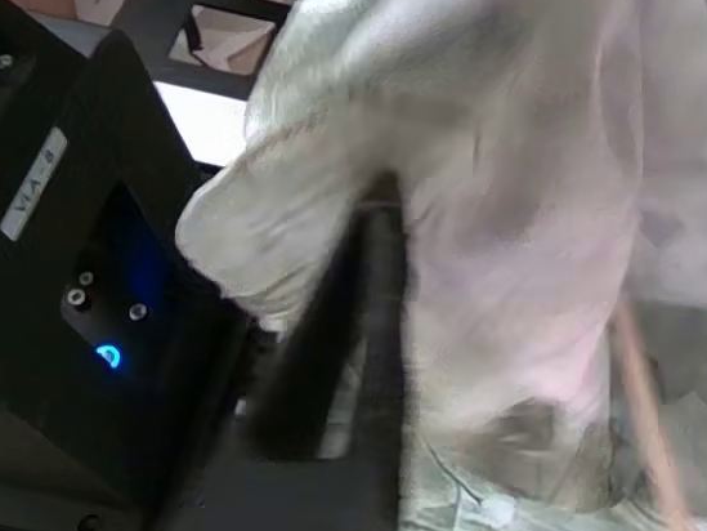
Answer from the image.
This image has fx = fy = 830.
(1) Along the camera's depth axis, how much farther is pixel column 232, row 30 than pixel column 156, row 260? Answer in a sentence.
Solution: Depth difference is 188 millimeters.
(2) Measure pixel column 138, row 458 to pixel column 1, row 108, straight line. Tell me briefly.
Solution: Somewhere around 206 millimeters.
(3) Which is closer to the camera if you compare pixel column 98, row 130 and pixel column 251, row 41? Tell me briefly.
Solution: Pixel column 98, row 130, by the look of it.
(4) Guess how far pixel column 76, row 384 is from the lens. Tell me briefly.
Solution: 364 millimeters or so.
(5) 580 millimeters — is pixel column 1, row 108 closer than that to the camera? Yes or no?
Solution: yes
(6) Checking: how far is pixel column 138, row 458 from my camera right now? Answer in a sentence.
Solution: I'd estimate 440 millimeters.
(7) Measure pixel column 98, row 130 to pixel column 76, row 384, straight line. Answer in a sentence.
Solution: I get 102 millimeters.
